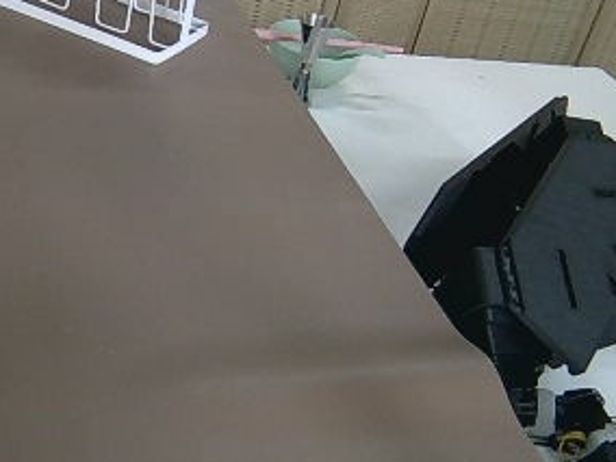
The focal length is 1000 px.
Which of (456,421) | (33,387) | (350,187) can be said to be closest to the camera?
(33,387)

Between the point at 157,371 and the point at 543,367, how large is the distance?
0.36m

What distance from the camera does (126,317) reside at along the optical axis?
739mm

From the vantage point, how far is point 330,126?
1.32 meters

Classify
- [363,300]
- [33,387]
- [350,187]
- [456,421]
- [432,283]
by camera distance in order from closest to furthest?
[33,387] → [456,421] → [363,300] → [432,283] → [350,187]

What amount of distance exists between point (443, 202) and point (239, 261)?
206 millimetres

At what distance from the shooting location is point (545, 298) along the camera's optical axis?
0.87 meters

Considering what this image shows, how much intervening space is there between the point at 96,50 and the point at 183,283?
43.0 cm

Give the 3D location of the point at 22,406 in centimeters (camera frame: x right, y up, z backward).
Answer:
(-18.6, -11.5, -63.6)

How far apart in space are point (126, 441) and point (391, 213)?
591mm

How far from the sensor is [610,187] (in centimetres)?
96.6

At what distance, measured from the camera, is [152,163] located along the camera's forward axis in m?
0.94

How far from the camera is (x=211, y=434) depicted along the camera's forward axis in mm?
659

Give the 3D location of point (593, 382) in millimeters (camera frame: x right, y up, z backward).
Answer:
(265, -144, -984)

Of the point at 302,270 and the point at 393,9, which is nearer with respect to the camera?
the point at 302,270

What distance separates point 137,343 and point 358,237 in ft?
0.88

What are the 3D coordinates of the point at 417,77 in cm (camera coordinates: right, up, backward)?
(15.9, 22.7, -152.7)

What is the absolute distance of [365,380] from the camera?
0.74 metres

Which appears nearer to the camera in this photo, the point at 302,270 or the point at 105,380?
the point at 105,380

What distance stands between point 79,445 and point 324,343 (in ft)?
0.73

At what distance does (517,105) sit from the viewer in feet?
5.01

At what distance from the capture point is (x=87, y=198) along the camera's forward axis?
2.829 feet

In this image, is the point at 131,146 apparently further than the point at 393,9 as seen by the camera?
No
